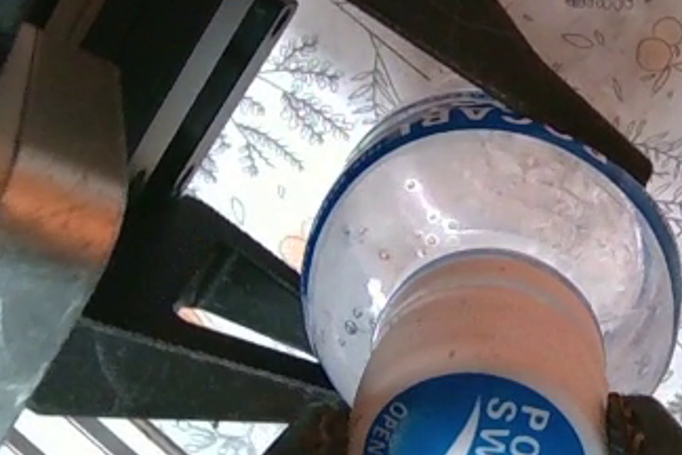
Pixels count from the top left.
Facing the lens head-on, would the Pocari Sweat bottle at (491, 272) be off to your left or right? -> left
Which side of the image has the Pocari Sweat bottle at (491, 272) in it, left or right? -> right
